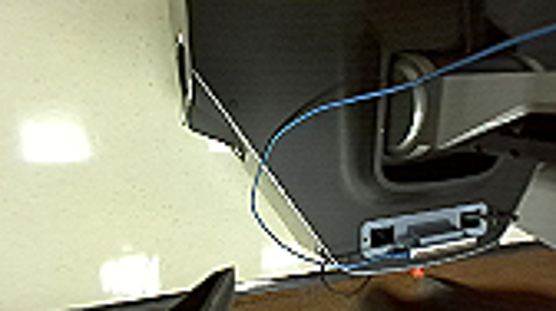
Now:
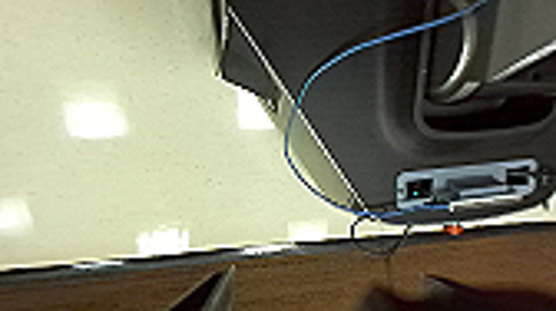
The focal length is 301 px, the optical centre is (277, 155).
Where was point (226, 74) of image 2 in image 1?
[193, 124]
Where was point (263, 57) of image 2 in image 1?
[229, 119]
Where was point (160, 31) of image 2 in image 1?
[126, 73]
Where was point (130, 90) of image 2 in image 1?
[93, 132]
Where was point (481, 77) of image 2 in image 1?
[432, 143]
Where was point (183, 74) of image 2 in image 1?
[150, 115]
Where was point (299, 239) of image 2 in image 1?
[270, 276]
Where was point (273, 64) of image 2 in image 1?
[239, 125]
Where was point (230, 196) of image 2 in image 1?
[199, 236]
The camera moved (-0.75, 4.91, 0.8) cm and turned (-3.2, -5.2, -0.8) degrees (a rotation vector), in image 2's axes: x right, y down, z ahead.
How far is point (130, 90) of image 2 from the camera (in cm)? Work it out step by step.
In image 1: (93, 132)
Lens distortion: small
With the camera's turn undone = (93, 132) rotated by (3.2, 5.2, 0.8) degrees = (128, 114)
Disparity in y = 114 − 90 = 24 px
Pixels from centre = 114 − 155 = -41 px
Depth = (focal length × move down − pixels from centre × move ahead) ÷ disparity = (301 × 4.91 − (-41) × 0.8) ÷ 24 = (1477.91 − (-32.8)) ÷ 24 = 1510.71 ÷ 24 = 62.9 cm
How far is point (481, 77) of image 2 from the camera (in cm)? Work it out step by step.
In image 1: (432, 143)
Lens distortion: small
With the camera's turn undone = (432, 143) rotated by (3.2, 5.2, 0.8) degrees = (469, 127)
Disparity in y = 127 − 77 = 50 px
Pixels from centre = 127 − 155 = -28 px
Depth = (focal length × move down − pixels from centre × move ahead) ÷ disparity = (301 × 4.91 − (-28) × 0.8) ÷ 50 = (1477.91 − (-22.4)) ÷ 50 = 1500.31 ÷ 50 = 30.0 cm
